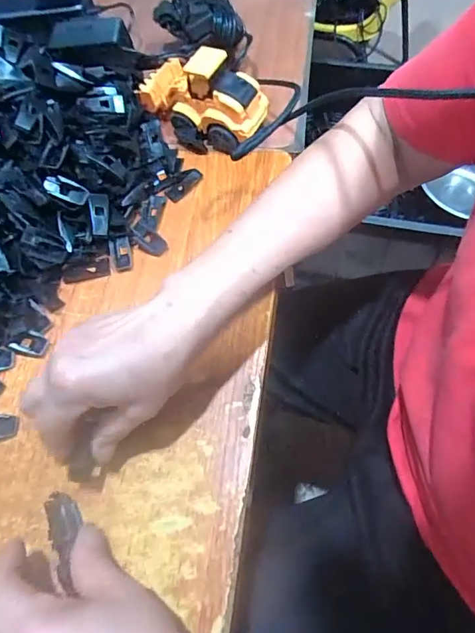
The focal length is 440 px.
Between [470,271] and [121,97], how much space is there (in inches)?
15.45

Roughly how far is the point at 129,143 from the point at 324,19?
0.786 m

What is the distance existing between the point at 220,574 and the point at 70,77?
1.523 feet

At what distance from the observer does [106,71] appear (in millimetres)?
484

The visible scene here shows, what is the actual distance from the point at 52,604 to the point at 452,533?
0.264 meters

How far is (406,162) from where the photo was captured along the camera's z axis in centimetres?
33.3

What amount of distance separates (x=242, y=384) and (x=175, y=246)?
152 mm

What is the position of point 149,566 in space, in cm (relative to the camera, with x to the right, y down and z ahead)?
(-5.8, 17.0, 33.4)

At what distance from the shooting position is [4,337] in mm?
411

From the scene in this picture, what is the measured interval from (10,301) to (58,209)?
9.3cm

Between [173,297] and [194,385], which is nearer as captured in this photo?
[173,297]

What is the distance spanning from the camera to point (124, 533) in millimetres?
346

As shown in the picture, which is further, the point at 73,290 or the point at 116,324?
the point at 73,290

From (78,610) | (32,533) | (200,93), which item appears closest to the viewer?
(78,610)

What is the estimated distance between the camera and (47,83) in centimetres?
42.9

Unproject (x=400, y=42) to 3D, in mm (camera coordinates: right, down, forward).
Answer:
(494, -833, 1221)

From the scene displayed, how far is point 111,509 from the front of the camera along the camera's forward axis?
35.4 centimetres

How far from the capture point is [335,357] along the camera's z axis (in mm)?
468

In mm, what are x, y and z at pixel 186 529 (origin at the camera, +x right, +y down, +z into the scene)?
(-34, 149, 340)

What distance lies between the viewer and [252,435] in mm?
355

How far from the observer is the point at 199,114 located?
0.449 meters

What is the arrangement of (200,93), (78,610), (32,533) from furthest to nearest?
(200,93), (32,533), (78,610)

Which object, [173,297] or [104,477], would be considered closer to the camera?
[173,297]
